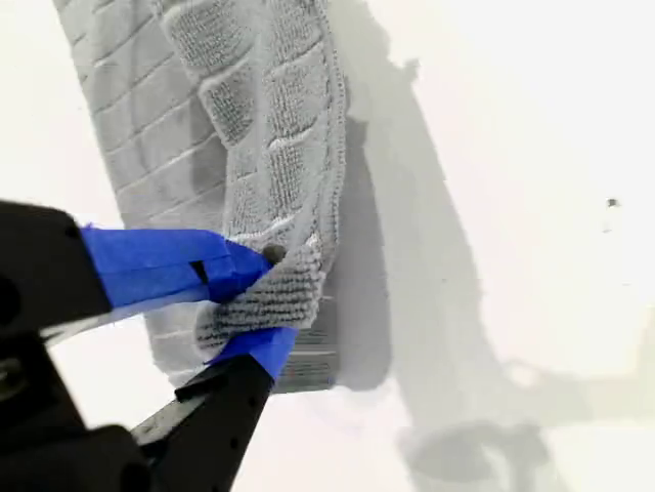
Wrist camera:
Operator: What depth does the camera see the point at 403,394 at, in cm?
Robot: 22.3 cm
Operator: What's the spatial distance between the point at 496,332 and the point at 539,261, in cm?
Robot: 3.5 cm
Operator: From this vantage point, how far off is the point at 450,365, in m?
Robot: 0.207 m
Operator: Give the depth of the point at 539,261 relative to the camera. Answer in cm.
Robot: 17.9 cm
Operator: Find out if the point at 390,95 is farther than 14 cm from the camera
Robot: Yes
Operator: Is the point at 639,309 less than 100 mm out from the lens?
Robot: No
